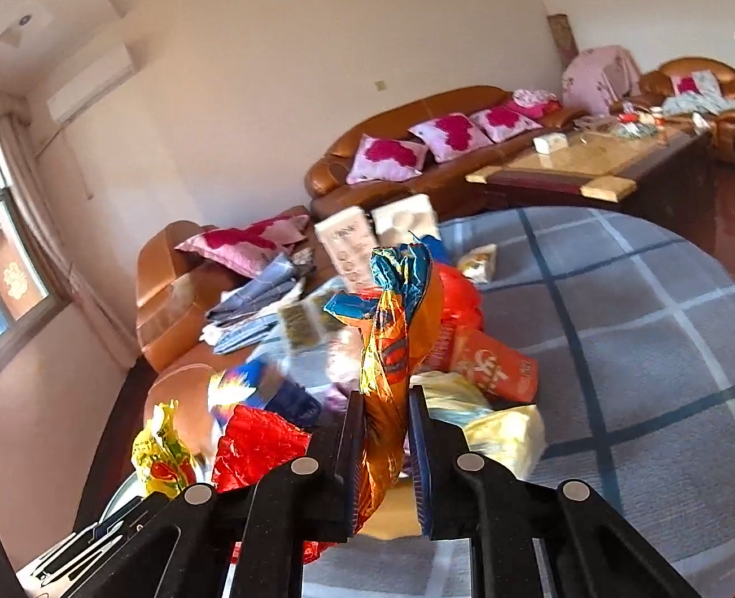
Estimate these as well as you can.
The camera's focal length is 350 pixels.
1. How far is the point at 264,350 to the point at 410,138 (centimeters)? Roughly is fine.
Roughly 237 cm
2. Tell me: the point at 202,170 or the point at 264,350, which is nearer the camera?
The point at 264,350
3. Looking at this photo, is the point at 97,380 or the point at 571,65 farther from where the picture was taken?
The point at 571,65
4. What depth does the camera see the point at 410,138 at (centimeters)? Roughly is fine.
Roughly 241 cm
